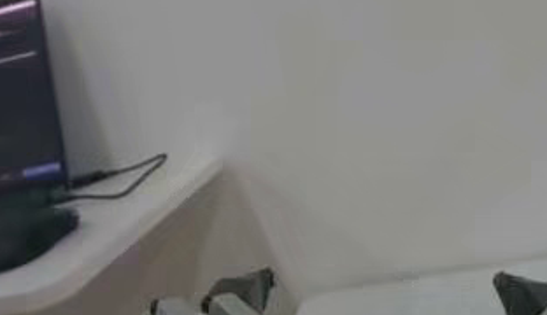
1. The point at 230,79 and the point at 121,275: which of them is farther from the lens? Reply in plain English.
The point at 121,275, I'd say.
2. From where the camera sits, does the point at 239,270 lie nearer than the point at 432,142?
No.
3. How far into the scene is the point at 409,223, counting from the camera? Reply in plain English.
Its depth is about 711 millimeters.
